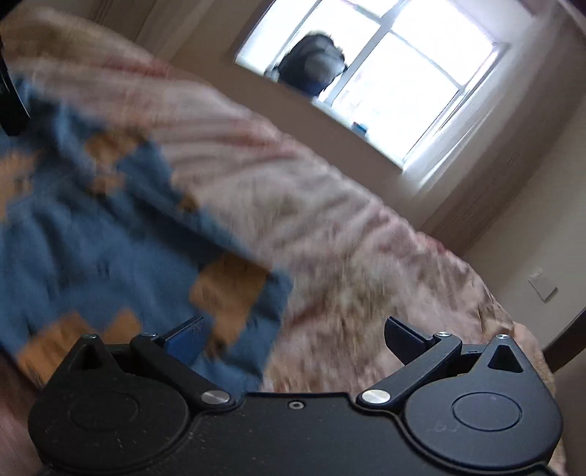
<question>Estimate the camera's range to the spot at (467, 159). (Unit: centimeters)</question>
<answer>125.2 cm</answer>
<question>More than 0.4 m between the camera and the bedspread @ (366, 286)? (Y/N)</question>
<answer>N</answer>
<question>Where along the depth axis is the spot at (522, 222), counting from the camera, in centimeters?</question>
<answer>110.8 cm</answer>
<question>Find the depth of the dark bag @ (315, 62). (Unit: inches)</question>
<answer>52.2 in</answer>
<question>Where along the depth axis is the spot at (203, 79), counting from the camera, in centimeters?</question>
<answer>136.5 cm</answer>
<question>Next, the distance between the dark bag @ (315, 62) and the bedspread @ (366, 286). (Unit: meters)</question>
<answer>1.559 m</answer>
